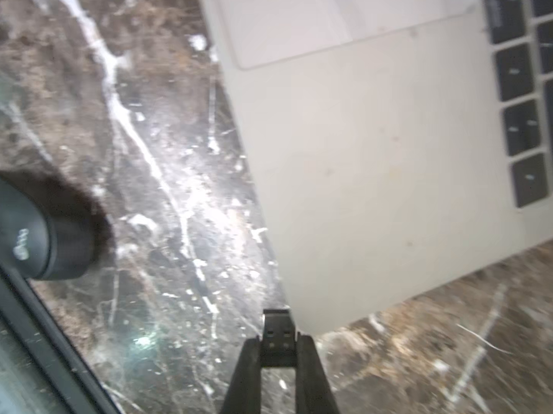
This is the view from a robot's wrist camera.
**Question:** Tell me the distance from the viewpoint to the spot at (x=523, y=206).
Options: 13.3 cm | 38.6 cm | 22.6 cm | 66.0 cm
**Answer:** 13.3 cm

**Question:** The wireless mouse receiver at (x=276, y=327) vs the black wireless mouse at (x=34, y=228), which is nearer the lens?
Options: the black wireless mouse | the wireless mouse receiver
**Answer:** the wireless mouse receiver

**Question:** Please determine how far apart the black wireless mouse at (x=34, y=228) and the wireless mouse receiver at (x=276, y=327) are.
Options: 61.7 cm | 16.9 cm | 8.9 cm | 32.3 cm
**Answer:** 16.9 cm

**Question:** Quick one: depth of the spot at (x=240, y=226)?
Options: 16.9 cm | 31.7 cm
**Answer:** 16.9 cm

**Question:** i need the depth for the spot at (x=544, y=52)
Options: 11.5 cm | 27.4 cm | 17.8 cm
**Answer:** 11.5 cm

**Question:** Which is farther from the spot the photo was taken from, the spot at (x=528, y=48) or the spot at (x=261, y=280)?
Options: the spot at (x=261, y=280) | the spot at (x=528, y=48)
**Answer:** the spot at (x=261, y=280)

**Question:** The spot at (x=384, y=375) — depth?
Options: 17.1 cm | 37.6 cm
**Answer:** 17.1 cm

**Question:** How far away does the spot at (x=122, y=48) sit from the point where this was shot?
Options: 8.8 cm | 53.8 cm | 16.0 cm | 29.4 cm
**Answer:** 16.0 cm

